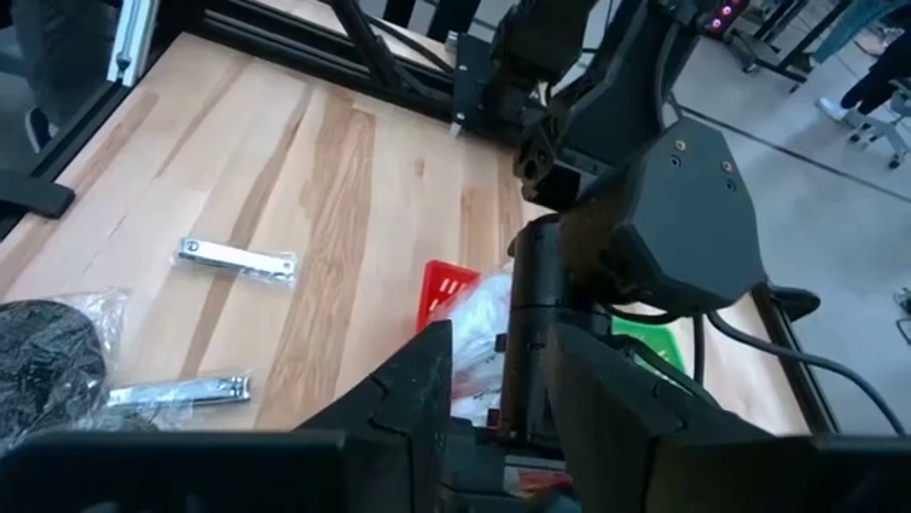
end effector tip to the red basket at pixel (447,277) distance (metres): 0.251
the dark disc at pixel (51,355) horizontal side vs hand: left
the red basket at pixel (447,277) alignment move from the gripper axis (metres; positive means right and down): -0.016, 0.083
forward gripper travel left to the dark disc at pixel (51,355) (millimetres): 135
